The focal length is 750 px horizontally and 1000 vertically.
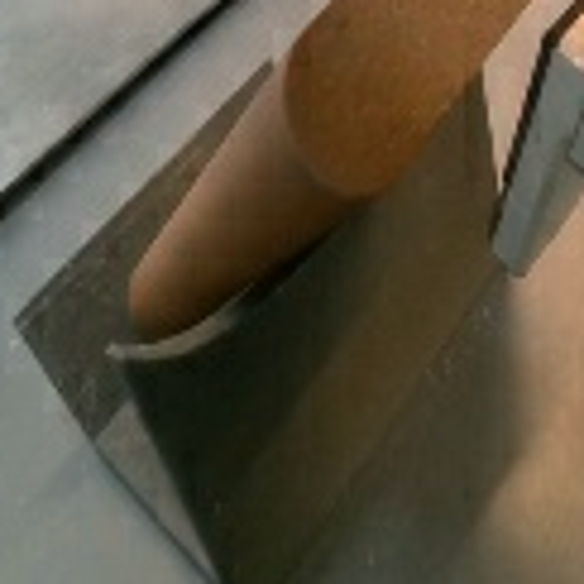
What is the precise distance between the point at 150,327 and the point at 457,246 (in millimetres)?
97

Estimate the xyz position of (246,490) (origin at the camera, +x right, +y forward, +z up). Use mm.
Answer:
(-11, 184, -35)

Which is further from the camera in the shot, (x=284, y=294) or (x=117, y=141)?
(x=117, y=141)

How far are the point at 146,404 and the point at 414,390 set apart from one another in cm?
9.3

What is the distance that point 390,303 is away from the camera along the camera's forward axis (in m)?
0.206

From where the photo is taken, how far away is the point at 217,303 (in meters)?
0.188

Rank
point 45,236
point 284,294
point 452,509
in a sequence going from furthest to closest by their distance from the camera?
1. point 45,236
2. point 452,509
3. point 284,294

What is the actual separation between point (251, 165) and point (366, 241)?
0.212ft

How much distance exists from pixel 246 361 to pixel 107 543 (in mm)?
84

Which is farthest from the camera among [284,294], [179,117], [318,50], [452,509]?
[179,117]

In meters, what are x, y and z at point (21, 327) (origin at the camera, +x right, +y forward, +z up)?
(-0.087, 0.244, -0.008)

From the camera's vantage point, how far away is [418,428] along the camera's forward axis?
0.710 ft

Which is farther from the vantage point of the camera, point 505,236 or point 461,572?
point 461,572

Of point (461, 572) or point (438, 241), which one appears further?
point (438, 241)

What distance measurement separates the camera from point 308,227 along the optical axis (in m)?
0.137

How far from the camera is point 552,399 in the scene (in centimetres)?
20.8

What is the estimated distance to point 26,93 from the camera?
37.2 cm

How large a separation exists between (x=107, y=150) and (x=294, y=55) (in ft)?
0.882

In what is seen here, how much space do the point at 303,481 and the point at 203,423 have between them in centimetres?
4.0

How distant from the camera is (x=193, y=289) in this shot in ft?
0.628

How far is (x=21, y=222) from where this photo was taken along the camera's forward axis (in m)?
0.357

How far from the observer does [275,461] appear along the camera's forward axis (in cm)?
18.9

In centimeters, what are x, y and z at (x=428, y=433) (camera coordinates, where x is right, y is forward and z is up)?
(3.8, 21.5, -2.9)
